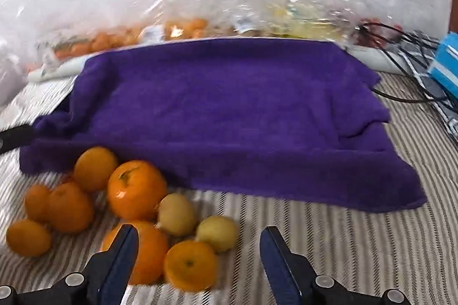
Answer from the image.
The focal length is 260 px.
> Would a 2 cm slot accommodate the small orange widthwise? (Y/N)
N.
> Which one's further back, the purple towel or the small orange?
The purple towel.
